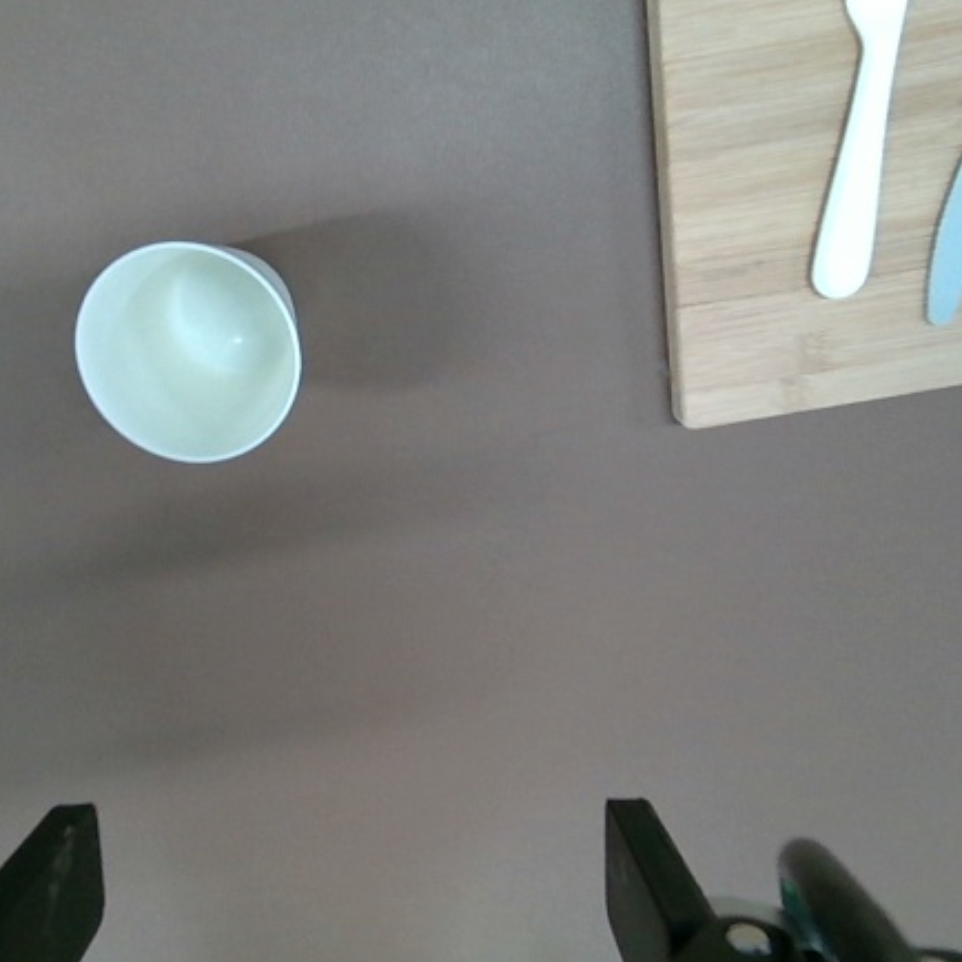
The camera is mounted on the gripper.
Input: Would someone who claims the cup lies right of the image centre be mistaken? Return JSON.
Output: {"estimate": "yes"}
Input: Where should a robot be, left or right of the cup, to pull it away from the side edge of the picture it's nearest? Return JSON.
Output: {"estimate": "right"}
